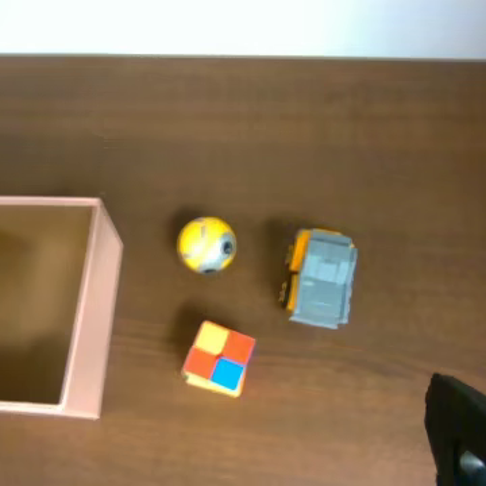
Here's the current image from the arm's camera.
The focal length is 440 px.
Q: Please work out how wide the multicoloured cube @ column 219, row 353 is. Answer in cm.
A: 5.1 cm.
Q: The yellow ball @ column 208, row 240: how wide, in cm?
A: 5.8 cm.
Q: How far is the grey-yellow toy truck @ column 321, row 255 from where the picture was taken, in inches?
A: 15.6 in.
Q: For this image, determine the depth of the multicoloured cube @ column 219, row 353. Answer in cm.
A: 39.0 cm.
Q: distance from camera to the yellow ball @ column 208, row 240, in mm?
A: 431 mm.
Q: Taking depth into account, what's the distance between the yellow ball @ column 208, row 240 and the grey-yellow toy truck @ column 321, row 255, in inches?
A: 4.2 in.
